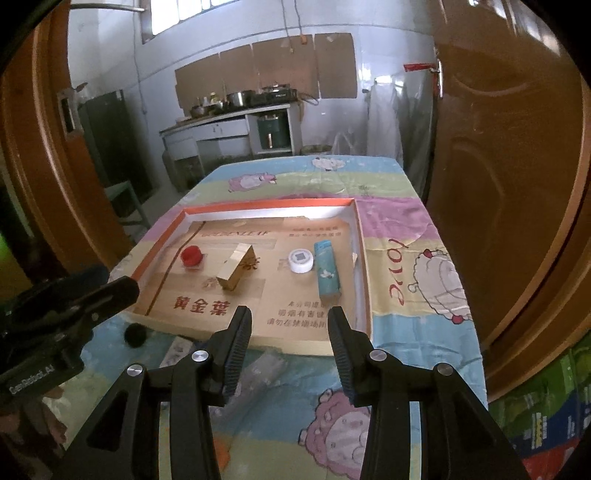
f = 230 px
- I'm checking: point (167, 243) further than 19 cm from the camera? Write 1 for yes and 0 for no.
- 1
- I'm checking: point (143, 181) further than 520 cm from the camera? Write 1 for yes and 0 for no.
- 0
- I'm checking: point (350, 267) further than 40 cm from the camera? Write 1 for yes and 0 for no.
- 0
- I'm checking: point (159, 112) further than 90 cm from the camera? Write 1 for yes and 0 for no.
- 1
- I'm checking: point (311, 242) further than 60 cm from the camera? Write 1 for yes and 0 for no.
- 0
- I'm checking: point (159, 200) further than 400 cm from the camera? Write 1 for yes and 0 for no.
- 0
